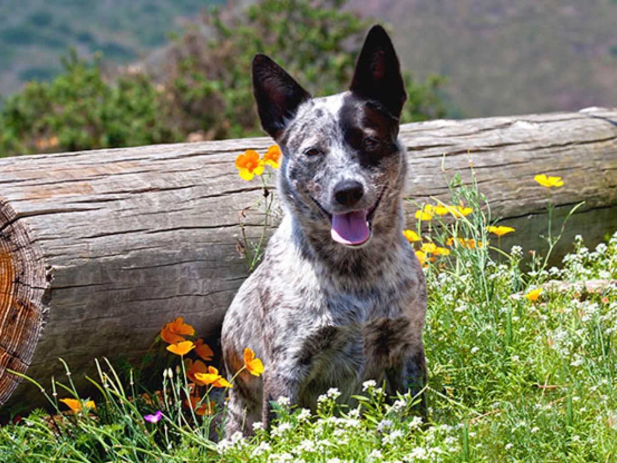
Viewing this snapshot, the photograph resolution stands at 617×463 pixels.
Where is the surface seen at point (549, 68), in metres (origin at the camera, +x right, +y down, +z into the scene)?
(7.60, -5.16, 26.53)

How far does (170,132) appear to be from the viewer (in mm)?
11642

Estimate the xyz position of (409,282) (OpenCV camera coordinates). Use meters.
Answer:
(0.39, 0.20, 3.29)

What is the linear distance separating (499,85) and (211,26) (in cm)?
1605

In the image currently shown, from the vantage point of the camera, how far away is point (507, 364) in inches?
136

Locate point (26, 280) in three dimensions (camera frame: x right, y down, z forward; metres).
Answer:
(-1.17, 0.21, 3.50)

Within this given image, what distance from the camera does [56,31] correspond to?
38.3m

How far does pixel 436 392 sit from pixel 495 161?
7.12 feet

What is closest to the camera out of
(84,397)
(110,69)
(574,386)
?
(574,386)

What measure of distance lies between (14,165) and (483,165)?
8.70 ft

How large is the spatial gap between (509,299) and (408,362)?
0.63 metres

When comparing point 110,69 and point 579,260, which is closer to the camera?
point 579,260

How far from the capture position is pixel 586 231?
5.28 metres

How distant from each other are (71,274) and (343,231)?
1.22 m

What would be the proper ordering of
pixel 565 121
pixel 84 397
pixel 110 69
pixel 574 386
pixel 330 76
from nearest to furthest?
pixel 574 386
pixel 84 397
pixel 565 121
pixel 330 76
pixel 110 69

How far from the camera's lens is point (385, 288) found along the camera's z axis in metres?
3.25

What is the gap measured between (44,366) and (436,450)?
1817 mm

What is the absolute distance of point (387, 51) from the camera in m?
3.20

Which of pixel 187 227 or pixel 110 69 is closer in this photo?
pixel 187 227

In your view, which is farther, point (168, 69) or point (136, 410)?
point (168, 69)

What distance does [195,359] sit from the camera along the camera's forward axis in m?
4.06

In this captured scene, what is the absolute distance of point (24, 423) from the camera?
12.3 feet

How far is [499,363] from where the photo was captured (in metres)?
3.45
